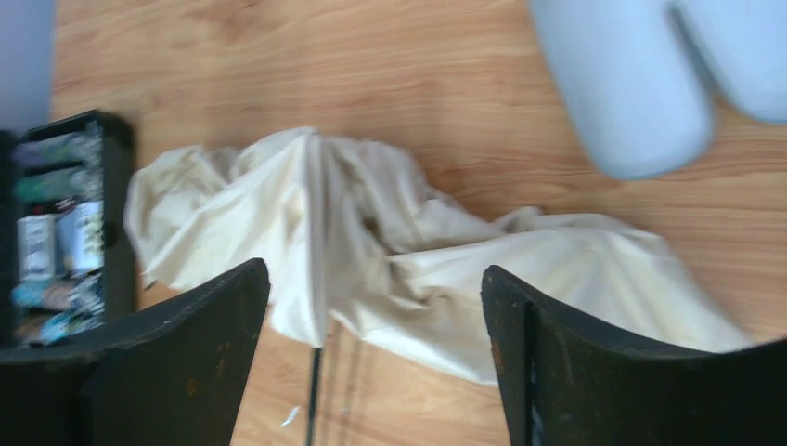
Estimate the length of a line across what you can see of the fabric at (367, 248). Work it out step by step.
Physical size ≈ 51.4 cm
Endpoints: (129, 196), (740, 330)
Size in pixels = √((740 - 129)² + (330 - 196)²) = 626 px
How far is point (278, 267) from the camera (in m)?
0.268
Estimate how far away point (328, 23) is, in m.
0.408
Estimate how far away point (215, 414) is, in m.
0.106
